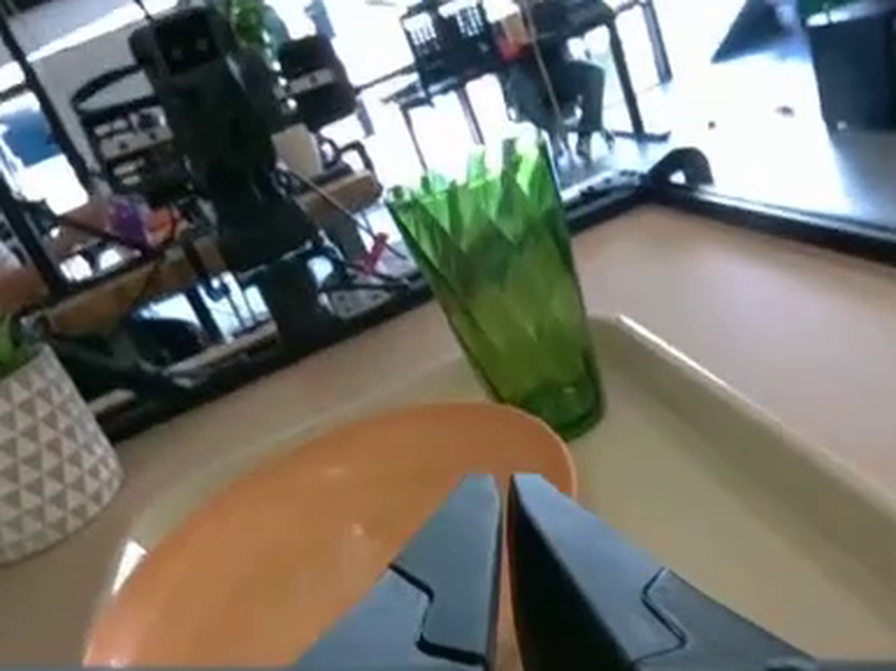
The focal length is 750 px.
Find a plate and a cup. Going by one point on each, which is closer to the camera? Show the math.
Plate: pixel (279, 551), depth ≈ 42.7 cm
Cup: pixel (486, 235), depth ≈ 38.0 cm
Compare the depths: 38.0 < 42.7
Closer to the camera: cup
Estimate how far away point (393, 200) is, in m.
0.390
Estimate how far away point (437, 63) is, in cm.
476.8
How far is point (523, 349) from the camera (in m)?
0.405
